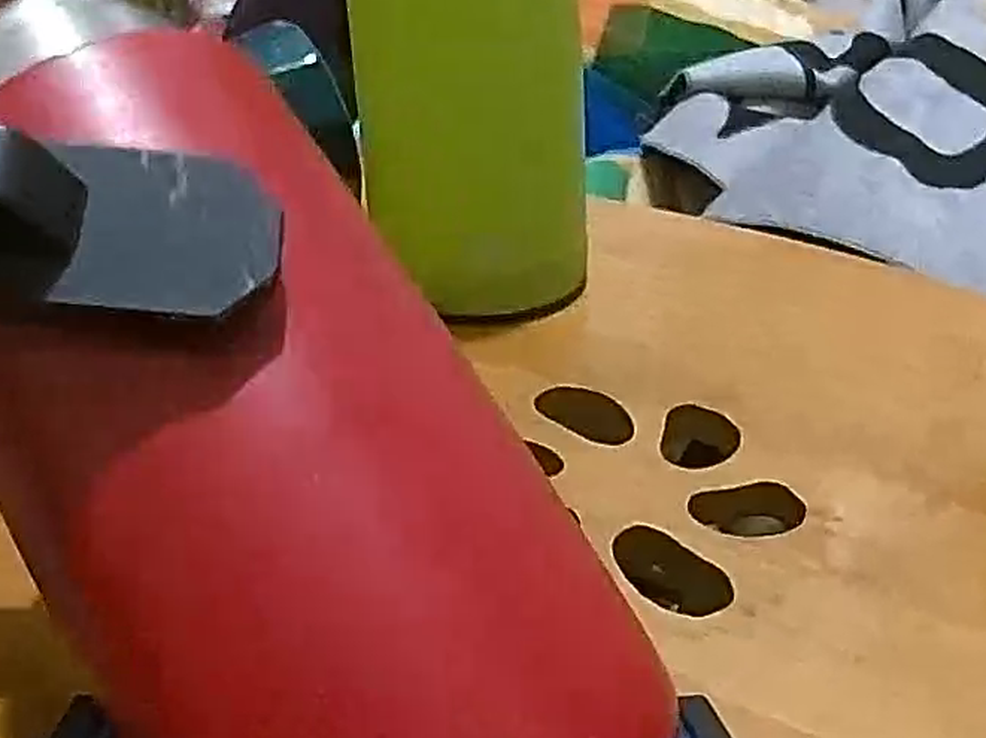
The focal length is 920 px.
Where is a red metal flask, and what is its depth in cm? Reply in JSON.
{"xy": [312, 571], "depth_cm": 8.8}
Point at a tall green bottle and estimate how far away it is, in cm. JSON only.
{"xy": [461, 2], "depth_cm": 20.0}
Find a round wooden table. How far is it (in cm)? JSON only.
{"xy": [922, 689], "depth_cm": 14.1}
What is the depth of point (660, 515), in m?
0.184
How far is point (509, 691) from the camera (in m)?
0.089
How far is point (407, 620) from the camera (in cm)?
8.8
